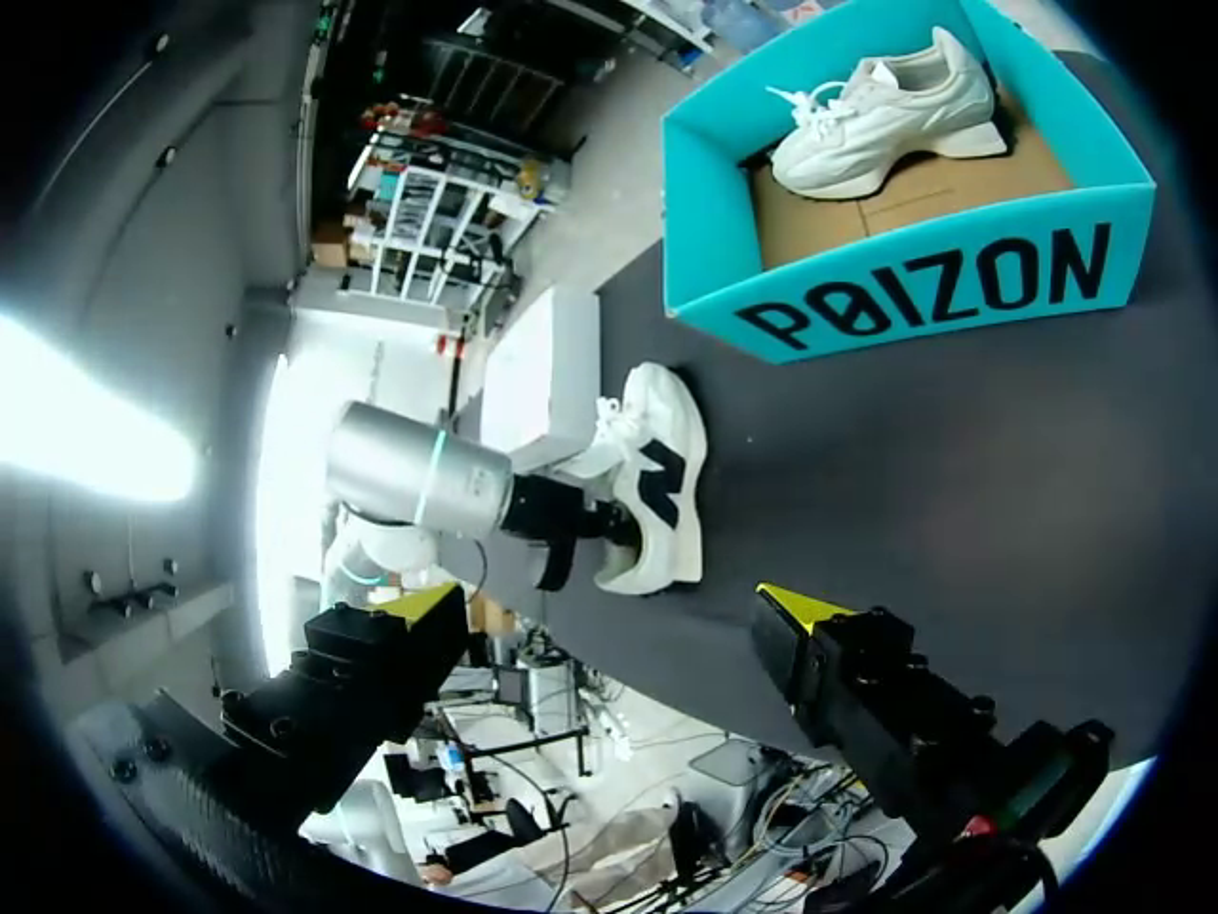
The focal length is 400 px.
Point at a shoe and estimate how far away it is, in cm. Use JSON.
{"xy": [653, 437], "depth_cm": 47.4}
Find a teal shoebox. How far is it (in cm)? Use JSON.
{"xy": [792, 277], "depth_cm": 22.9}
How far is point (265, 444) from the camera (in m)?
3.36
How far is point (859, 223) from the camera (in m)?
0.31
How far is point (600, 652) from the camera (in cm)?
62.0
